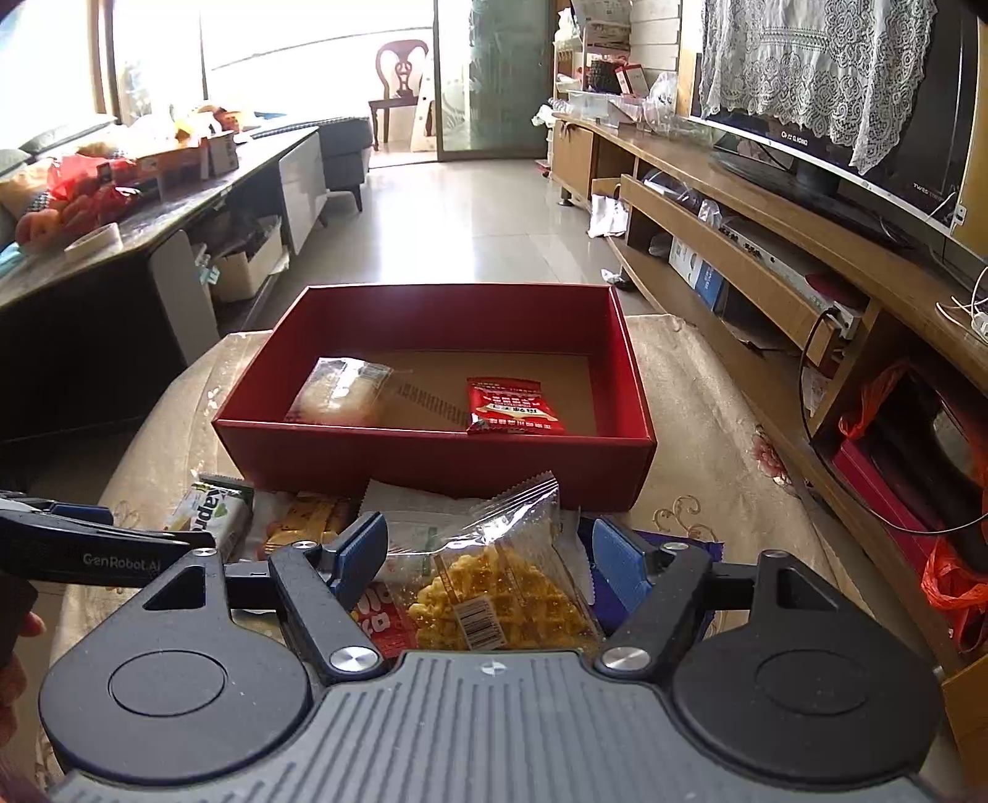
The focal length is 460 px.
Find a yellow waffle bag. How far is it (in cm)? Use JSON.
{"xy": [494, 593], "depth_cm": 20.8}
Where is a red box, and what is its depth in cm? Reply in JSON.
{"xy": [433, 458], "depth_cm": 26.7}
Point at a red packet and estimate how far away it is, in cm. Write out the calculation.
Location: (516, 408)
Opposite edges: (469, 405), (550, 406)
Size in pixels = √((550 - 469)² + (406 - 405)²) = 81 px
True size ≈ 5.5 cm
Depth = focal length · true size / size in pixels = 460 · 5.5 / 81 = 31.2 cm
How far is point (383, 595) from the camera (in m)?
0.245
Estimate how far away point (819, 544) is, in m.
0.264
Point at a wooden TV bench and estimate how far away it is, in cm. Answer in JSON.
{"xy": [806, 242], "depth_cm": 43.5}
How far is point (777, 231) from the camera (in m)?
0.476
